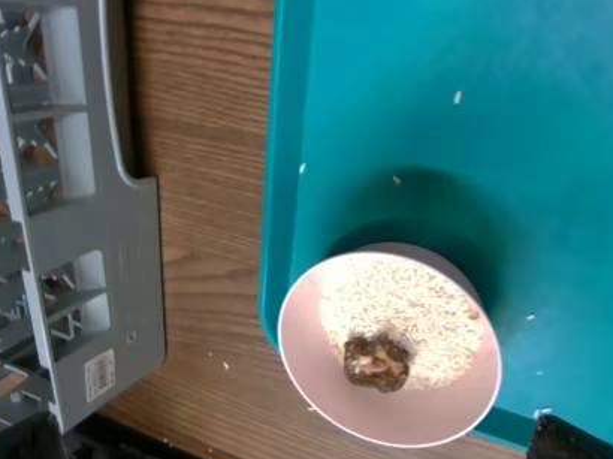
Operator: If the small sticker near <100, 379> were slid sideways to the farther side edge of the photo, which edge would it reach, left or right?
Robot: right
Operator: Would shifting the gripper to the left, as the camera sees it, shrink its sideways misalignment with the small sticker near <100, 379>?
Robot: yes
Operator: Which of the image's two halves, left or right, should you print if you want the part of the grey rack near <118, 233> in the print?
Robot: left
